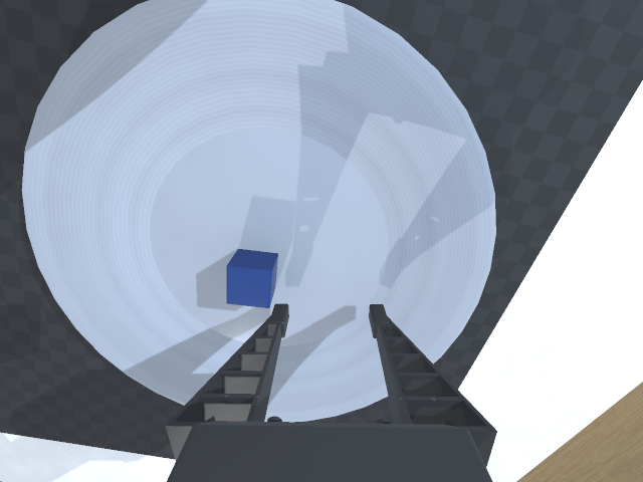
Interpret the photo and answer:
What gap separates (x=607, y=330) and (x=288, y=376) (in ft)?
0.766

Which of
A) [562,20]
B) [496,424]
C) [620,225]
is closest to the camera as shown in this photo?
[562,20]

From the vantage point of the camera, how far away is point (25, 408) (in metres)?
0.234

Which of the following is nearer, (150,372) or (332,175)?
(332,175)

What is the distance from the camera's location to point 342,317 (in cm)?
19.5

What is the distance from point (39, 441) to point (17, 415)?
0.036m

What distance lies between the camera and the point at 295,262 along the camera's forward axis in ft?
0.588

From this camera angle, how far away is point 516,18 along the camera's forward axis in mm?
135

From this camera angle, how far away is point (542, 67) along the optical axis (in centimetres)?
14.3

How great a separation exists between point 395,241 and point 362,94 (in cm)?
8.3

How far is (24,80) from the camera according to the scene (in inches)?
5.71

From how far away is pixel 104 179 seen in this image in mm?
152

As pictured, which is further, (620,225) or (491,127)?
(620,225)

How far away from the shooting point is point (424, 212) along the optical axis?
0.524ft

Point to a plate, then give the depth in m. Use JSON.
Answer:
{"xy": [263, 170], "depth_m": 0.158}

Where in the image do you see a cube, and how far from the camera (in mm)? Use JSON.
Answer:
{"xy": [251, 278], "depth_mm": 155}

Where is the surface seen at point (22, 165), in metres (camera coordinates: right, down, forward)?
(-0.169, -0.043, 0.161)

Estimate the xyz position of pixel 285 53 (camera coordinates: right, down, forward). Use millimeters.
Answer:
(-16, -84, 127)

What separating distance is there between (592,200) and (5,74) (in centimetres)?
32.9
